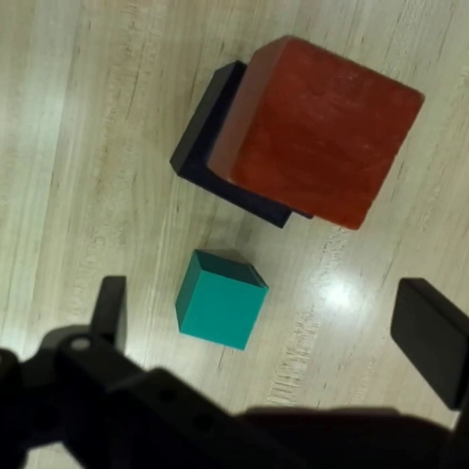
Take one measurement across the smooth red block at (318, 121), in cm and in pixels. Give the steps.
True span ≈ 4.8 cm
Edges: (283, 203), (346, 60)
Span in the image = √((346 - 283)² + (203 - 60)²) = 156 px
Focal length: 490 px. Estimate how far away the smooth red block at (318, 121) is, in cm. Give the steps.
Distance = focal length × true span / span in the image = 490 × 4.8 / 156 = 15.1 cm
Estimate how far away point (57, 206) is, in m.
0.329
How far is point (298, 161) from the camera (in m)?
0.159
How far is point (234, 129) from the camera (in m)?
0.177
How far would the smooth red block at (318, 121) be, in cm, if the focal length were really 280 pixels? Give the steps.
Distance = focal length × true span / span in the image = 280 × 4.8 / 156 = 8.6 cm
